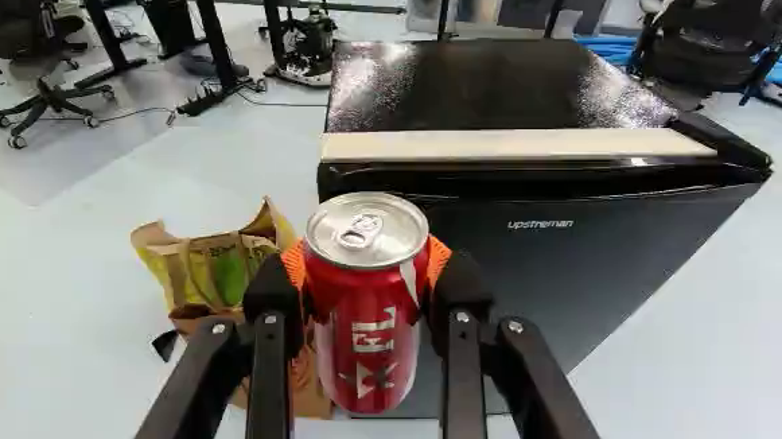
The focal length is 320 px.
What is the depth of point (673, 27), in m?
1.516
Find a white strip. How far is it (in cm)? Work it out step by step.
Position in the image: (600, 142)
Edge pixels: (322, 147), (696, 142)
Span in the image = √((696 - 322)² + (147 - 142)²) = 374 px
Physical span ≈ 42.0 cm
Distance from the camera = focal length × physical span / span in the image = 320 × 42.0 / 374 = 35.9 cm
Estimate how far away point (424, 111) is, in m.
0.412
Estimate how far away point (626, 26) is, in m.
2.751
